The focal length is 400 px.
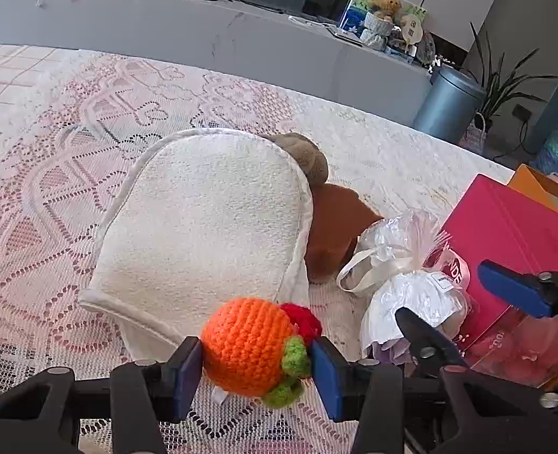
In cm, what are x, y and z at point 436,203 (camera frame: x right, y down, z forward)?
(19.4, -3.0, 46.1)

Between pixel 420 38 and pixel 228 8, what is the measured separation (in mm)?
942

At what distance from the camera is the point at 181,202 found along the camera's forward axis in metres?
0.250

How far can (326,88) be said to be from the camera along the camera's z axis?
172.3 centimetres

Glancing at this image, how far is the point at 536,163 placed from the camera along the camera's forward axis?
2.186 meters

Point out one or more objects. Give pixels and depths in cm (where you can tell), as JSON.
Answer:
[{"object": "red box", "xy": [520, 237], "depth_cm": 21.5}, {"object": "lace-covered tabletop", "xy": [8, 237]}, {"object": "white towel", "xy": [206, 226], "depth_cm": 24.2}, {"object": "crocheted orange toy", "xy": [251, 346], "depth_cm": 13.7}]

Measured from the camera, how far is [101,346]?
0.653 ft

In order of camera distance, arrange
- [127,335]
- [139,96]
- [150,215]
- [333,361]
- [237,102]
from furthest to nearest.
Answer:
[237,102], [139,96], [150,215], [127,335], [333,361]

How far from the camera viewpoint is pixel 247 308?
0.493 feet

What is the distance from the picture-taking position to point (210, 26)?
149.3cm

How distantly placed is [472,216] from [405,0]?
6.086ft

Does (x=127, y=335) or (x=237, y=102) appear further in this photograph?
(x=237, y=102)

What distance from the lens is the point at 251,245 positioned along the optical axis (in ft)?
0.779

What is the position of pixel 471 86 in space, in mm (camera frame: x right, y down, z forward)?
(844, -623, 1512)

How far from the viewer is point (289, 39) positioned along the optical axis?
156.2cm

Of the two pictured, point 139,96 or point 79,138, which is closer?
point 79,138

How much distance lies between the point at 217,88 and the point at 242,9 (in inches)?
49.24

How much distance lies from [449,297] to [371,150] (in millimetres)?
323
